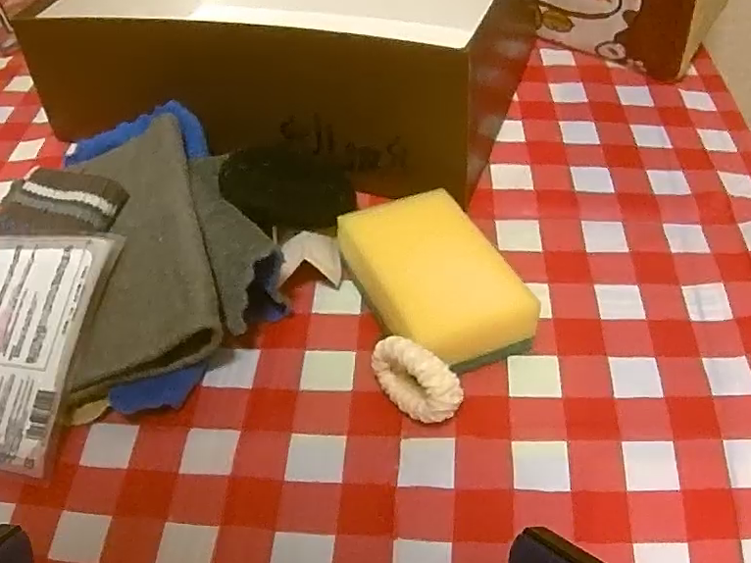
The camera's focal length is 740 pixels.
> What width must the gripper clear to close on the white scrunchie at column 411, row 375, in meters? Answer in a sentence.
The span of the white scrunchie at column 411, row 375 from edge to edge is 0.050 m.
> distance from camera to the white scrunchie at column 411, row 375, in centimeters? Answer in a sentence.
The white scrunchie at column 411, row 375 is at a depth of 33.9 cm.
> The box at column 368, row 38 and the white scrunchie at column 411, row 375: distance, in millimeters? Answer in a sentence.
Measured point to point, the box at column 368, row 38 and the white scrunchie at column 411, row 375 are 186 mm apart.
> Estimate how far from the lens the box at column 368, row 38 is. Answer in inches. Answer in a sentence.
The distance from the camera to the box at column 368, row 38 is 14.7 in.
